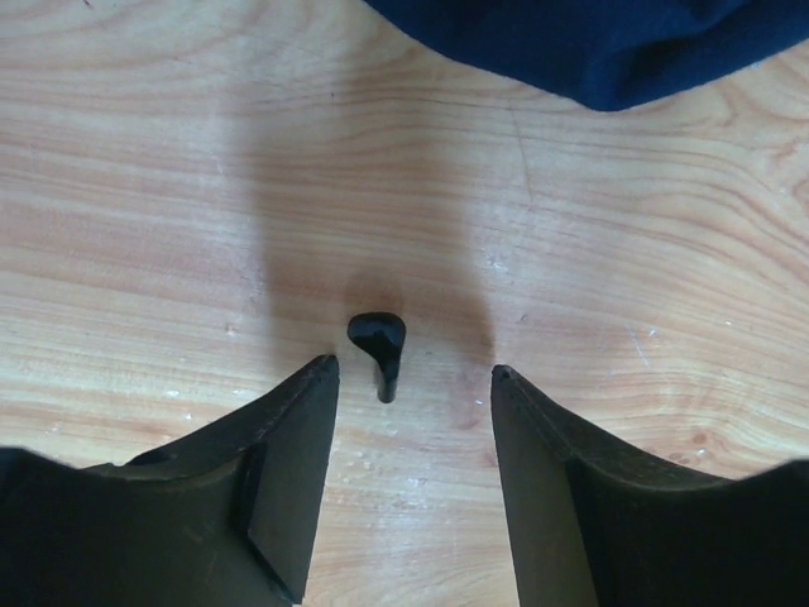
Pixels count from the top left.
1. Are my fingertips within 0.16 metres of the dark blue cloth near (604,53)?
Yep.
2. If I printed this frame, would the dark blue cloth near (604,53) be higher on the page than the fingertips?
Yep.
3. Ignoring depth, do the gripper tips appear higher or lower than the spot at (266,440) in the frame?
Higher.
